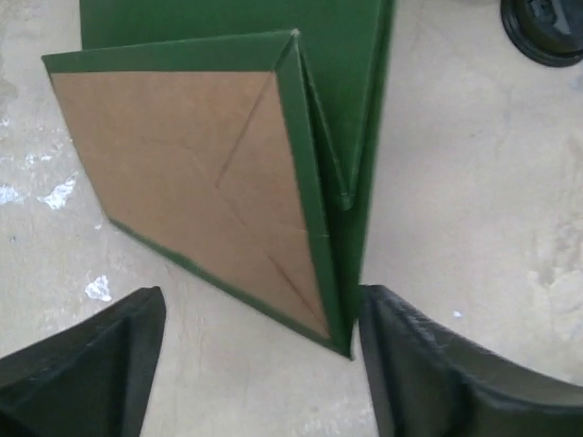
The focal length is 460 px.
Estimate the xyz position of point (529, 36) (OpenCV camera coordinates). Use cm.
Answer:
(19.3, -14.8, 37.0)

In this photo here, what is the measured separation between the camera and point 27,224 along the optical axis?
0.991 ft

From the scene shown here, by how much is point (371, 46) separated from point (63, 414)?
0.363ft

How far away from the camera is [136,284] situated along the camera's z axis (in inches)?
12.08

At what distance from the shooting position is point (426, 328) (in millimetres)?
104

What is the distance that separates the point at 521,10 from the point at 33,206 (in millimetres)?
399

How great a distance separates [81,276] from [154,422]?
10.7 cm

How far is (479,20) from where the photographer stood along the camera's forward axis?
0.377 m

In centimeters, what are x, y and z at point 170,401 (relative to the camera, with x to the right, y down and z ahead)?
(-8.0, 12.0, 29.9)

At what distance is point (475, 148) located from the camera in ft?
1.179

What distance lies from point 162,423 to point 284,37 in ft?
0.880

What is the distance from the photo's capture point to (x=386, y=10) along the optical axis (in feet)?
0.402

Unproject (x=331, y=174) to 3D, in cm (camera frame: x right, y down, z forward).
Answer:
(1.1, -1.2, 13.0)

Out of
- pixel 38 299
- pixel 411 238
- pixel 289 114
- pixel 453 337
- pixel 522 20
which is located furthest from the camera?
pixel 522 20

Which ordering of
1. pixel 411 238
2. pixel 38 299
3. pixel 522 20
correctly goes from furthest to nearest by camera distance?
1. pixel 522 20
2. pixel 411 238
3. pixel 38 299

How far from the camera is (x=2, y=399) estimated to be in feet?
0.205

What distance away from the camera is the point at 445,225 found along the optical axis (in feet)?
1.135

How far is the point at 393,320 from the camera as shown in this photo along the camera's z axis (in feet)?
0.371

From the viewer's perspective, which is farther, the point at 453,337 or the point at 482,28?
the point at 482,28

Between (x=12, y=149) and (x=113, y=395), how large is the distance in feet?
0.886

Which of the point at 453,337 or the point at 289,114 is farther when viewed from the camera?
the point at 289,114

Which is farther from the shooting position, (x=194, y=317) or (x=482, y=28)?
(x=482, y=28)

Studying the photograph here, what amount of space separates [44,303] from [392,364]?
0.864 feet
